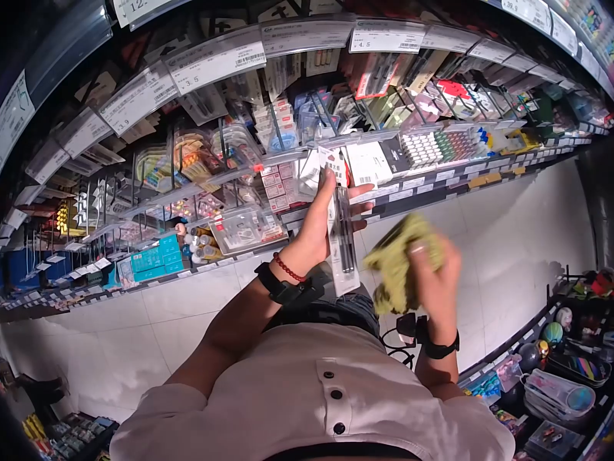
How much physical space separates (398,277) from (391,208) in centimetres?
102.9

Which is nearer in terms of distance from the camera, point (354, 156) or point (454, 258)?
point (454, 258)

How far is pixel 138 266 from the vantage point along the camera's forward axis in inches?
41.42

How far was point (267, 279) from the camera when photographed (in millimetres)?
316

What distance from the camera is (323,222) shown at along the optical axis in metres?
0.305

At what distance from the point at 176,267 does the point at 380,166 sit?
41.02 inches

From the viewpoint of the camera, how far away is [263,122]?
17.66 inches

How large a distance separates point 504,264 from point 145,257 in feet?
7.708

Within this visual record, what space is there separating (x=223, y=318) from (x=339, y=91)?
518 mm

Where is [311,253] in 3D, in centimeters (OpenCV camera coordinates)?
(0.6, 3.0, 30.8)

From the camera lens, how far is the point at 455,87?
0.455m

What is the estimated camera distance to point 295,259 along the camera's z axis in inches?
12.12

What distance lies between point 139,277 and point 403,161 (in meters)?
1.376

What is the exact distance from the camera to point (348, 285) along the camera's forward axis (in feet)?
1.065

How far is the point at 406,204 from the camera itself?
120.2 centimetres

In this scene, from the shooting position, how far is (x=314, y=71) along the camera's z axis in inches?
15.23

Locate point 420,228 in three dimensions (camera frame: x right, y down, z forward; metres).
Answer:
(0.107, -0.002, 0.206)

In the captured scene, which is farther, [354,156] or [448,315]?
[354,156]

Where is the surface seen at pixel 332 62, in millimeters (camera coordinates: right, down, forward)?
(46, -327, 372)

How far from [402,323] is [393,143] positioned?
575 mm
